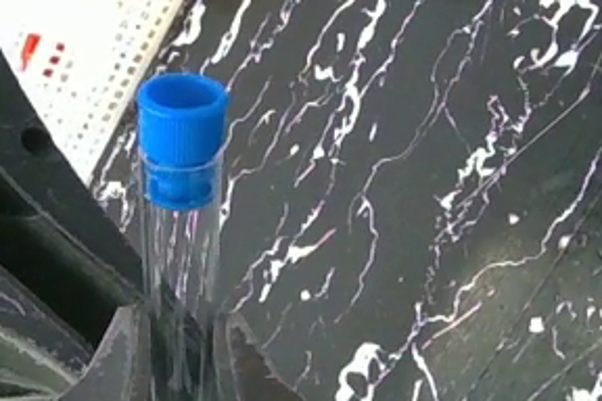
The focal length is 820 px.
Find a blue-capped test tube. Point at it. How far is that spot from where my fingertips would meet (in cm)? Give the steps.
Where the fingertips would meet: pixel (184, 324), depth ≈ 14.9 cm
Blue-capped test tube: pixel (182, 105), depth ≈ 12.2 cm
Ahead = object depth - fingertip depth = 12.2 - 14.9 = -2.7 cm
Right of the fingertips ≈ 0.0 cm
Down from the fingertips ≈ -3.6 cm
Distance = sqrt(ahead^2 + right^2 + down^2) = sqrt((-2.7)^2 + 0.0^2 + (-3.6)^2) = 4.5 cm
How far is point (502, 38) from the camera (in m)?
0.388
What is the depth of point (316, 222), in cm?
45.7
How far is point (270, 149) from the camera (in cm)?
50.2
